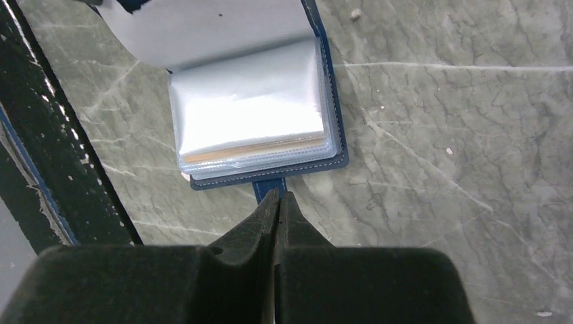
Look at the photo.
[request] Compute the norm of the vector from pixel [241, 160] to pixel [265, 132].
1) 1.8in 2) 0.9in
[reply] 2) 0.9in
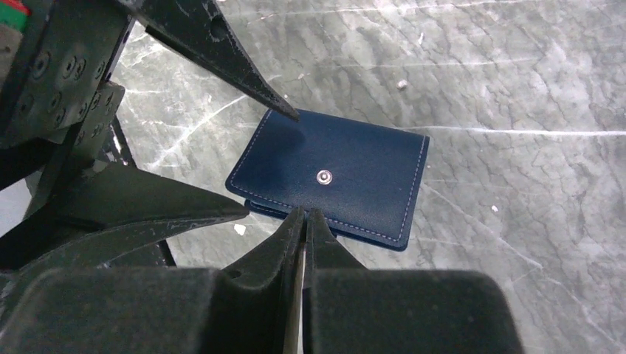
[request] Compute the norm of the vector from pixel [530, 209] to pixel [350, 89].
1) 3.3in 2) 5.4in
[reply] 2) 5.4in
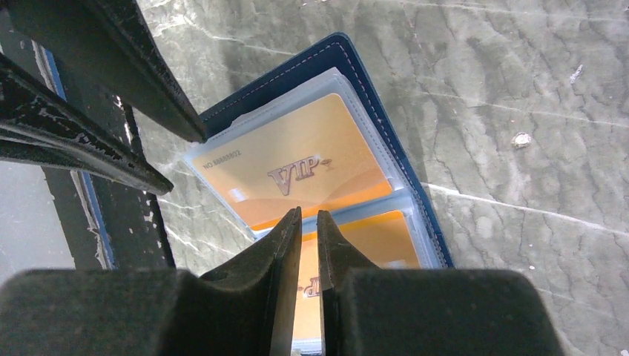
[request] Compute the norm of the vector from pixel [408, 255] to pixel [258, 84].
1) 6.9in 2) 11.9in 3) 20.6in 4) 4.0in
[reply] 4) 4.0in
